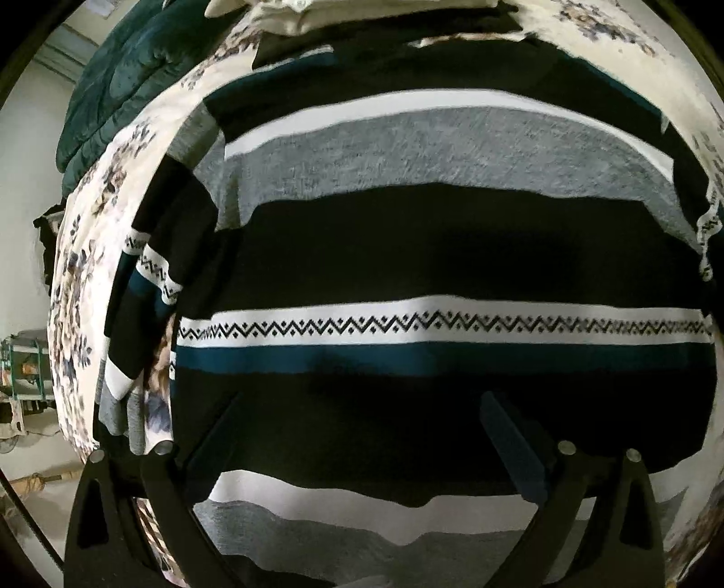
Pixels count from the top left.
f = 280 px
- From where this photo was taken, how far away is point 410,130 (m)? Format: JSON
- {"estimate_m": 0.150}
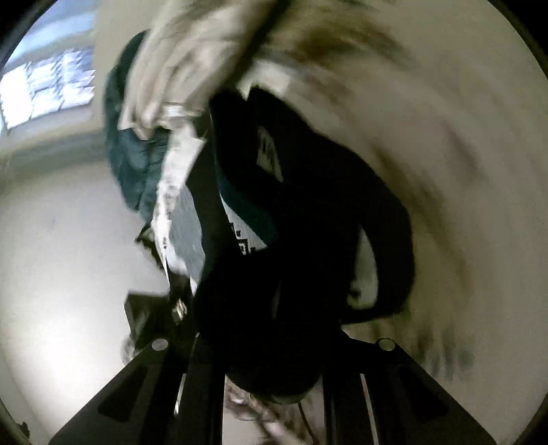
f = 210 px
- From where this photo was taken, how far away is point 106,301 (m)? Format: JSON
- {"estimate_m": 1.284}
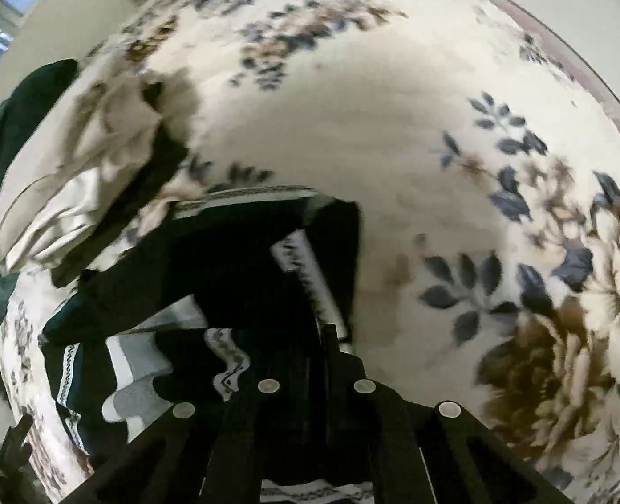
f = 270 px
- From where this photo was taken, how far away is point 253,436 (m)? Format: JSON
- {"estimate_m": 0.054}
